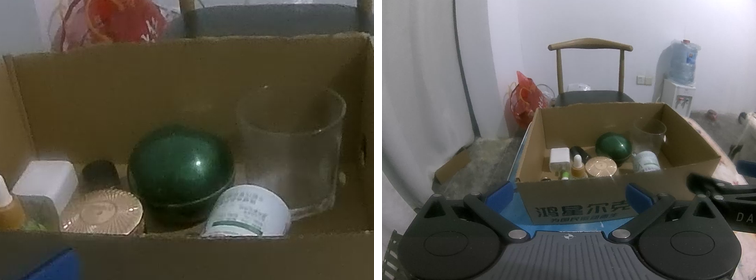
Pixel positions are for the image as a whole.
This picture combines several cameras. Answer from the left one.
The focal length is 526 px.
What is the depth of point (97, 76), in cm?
41.7
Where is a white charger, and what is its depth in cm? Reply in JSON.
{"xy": [45, 183], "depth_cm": 38.9}
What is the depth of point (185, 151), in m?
0.372
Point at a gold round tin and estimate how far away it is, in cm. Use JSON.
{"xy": [103, 213], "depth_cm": 32.8}
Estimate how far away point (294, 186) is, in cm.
36.0
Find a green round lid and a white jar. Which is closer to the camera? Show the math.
Green round lid: pixel (180, 171), depth ≈ 36.5 cm
White jar: pixel (249, 213), depth ≈ 30.9 cm
Depths: 30.9 < 36.5
Answer: white jar
